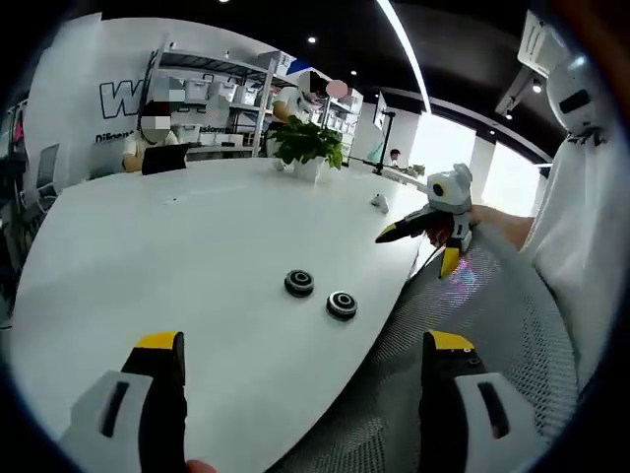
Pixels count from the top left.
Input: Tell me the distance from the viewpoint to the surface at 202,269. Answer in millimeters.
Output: ~242 mm.
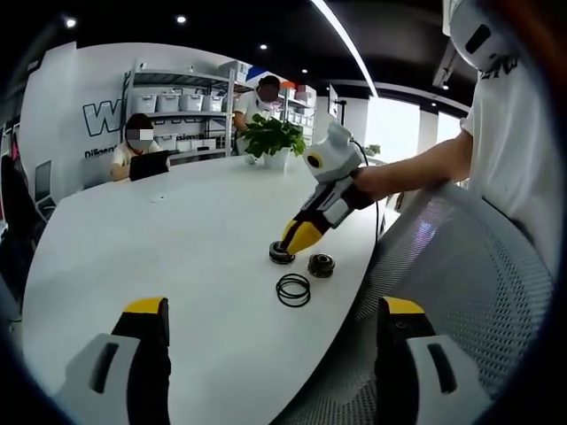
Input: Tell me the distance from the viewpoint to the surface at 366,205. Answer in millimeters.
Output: ~290 mm.
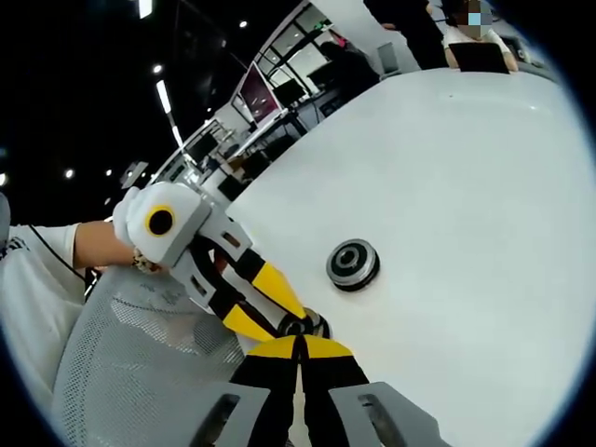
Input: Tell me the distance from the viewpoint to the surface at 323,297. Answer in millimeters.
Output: ~165 mm.
